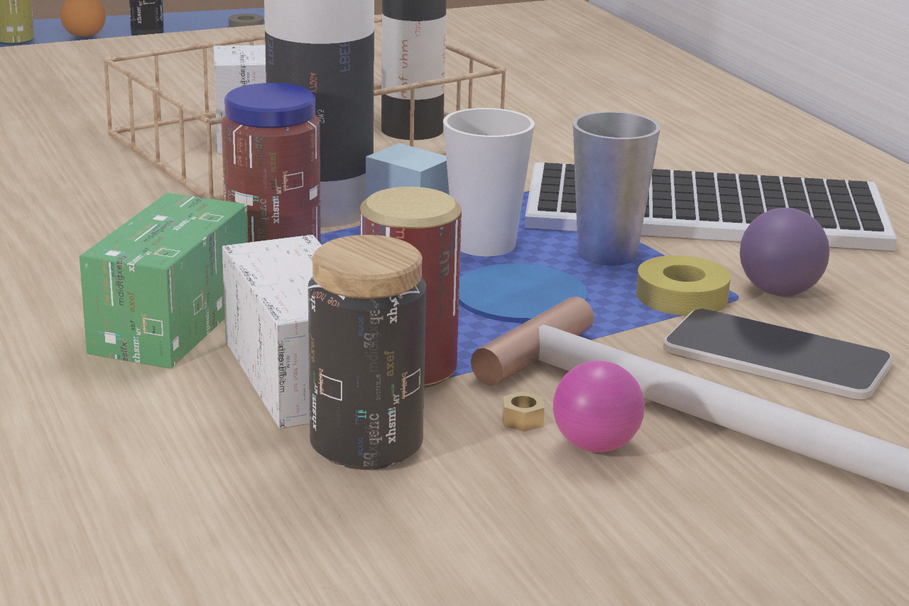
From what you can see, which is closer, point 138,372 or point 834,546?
point 834,546

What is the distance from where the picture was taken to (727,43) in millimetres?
1814

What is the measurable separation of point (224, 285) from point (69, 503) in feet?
0.746

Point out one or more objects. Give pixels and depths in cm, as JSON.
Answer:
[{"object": "phone", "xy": [780, 353], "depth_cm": 113.6}, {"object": "ball", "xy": [599, 406], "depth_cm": 98.8}]

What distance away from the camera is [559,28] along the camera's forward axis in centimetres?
193.3

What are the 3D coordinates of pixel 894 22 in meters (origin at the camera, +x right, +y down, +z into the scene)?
(0.415, -0.265, 1.547)

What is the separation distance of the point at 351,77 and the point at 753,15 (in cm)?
62.1

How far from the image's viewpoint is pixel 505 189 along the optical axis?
1.274 metres

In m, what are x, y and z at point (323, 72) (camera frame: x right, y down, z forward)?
(-0.103, -0.182, 1.293)

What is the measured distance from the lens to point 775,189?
1408 mm

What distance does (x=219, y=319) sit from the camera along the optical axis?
1172mm

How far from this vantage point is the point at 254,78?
1478 mm

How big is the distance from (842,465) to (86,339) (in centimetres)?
50.9

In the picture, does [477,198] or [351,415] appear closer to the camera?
[351,415]

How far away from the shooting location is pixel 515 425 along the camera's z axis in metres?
1.044

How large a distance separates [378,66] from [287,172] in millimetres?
577

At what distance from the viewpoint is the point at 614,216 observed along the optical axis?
4.161ft

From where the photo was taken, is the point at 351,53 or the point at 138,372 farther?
the point at 351,53
